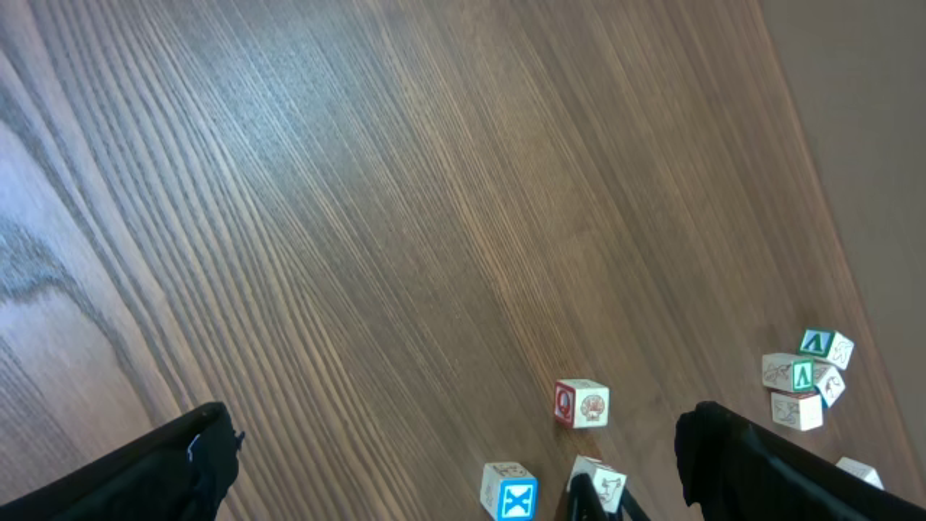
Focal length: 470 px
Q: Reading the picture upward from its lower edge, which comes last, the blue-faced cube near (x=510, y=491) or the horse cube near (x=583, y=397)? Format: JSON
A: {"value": "the horse cube"}
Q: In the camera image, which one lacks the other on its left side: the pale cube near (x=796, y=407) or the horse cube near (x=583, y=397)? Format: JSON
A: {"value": "the horse cube"}
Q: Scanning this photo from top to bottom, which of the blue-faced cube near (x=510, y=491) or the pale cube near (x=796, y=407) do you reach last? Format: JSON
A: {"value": "the blue-faced cube"}
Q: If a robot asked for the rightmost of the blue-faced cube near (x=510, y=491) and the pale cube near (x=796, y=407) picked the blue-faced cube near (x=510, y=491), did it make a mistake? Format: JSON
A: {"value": "yes"}
